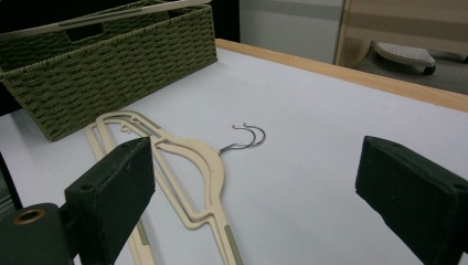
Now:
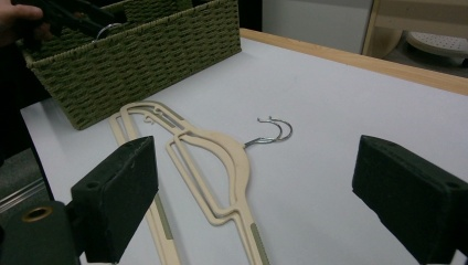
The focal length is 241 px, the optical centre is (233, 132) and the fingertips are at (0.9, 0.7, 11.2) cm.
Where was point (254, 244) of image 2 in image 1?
[228, 244]
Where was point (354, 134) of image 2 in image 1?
[327, 138]
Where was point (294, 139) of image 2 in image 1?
[267, 144]
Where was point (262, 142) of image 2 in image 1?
[236, 148]
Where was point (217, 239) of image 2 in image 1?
[193, 242]
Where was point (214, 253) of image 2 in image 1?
[190, 256]
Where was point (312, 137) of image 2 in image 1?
[284, 142]
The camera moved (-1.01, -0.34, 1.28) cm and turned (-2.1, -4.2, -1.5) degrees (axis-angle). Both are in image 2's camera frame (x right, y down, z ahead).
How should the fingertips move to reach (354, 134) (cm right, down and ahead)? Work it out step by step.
In image 1: (327, 138)
Lens distortion: small, but the shift is too small to rely on once the turn is undone
Depth: about 31.0 cm
Right of the camera = (x - centre x) * depth / focal length = (354 - 233) * 31.0 / 241 = 15.6 cm
Down from the camera = (y - centre y) * depth / focal length = (134 - 132) * 31.0 / 241 = 0.3 cm
From the fingertips = (right, down, depth) - fingertips = (15.6, 0.3, 31.0) - (0.9, 0.7, 11.2) = (14.7, -0.4, 19.8) cm
Would closing now pinch that exact spot? no
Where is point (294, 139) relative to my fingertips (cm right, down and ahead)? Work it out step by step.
In image 1: (267, 144)
Lens distortion: small
Without the rotation = (267, 144) rotated by (2.1, 4.2, 1.5) degrees = (285, 136)
Parallax in x = 285 - 294 = -9 px, too small to triangulate
Depth: about 31.8 cm
Right of the camera = (x - centre x) * depth / focal length = (294 - 233) * 31.8 / 241 = 8.0 cm
Down from the camera = (y - centre y) * depth / focal length = (139 - 132) * 31.8 / 241 = 0.9 cm
From the fingertips = (right, down, depth) - fingertips = (8.0, 0.9, 31.8) - (0.9, 0.7, 11.2) = (7.1, 0.2, 20.6) cm
Would closing now pinch that exact spot? no
